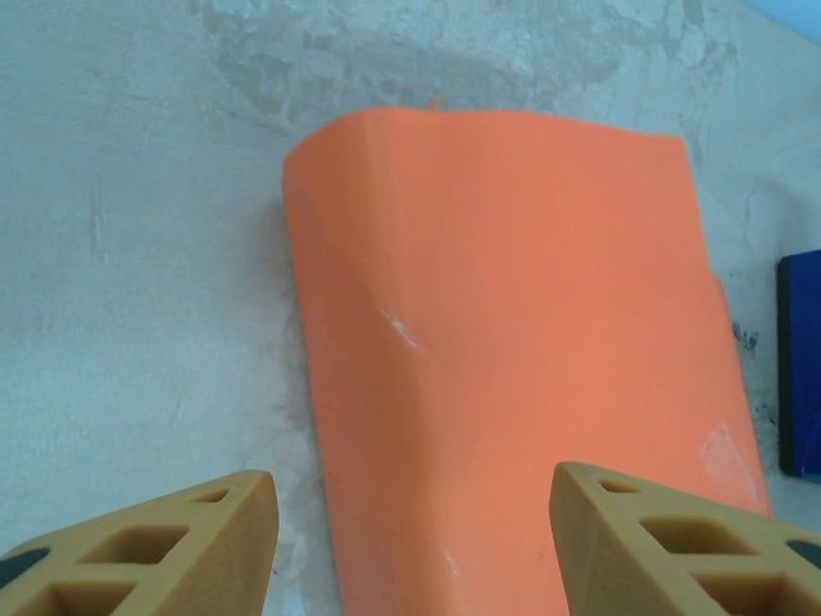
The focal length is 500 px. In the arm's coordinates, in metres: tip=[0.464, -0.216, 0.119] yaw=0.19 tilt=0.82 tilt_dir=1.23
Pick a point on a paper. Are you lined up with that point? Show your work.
Paper: at (513, 334)
Where the gripper would land if lowered straight down: (278, 456)
Offset right in the picture ≈ 0.048 m
Offset up in the picture ≈ 0.038 m
Picture right, in the arm's axes = (cos(yaw), sin(yaw)) = (cos(0.19), sin(0.19)) = (0.982, 0.189)
Picture up, in the arm's axes = (-sin(yaw), cos(yaw)) = (-0.189, 0.982)
Move = offset right · picture right + offset up · picture up = 0.048 · (0.982, 0.189) + 0.038 · (-0.189, 0.982) = (0.040, 0.046) m
New position = tip + move = (0.464, -0.216) + (0.040, 0.046) = (0.504, -0.170) m
Distance to move = √(0.040² + 0.046²) = 0.061 m
Lined up (within 0.02 m)? 0.061 ≥ 0.02, so no
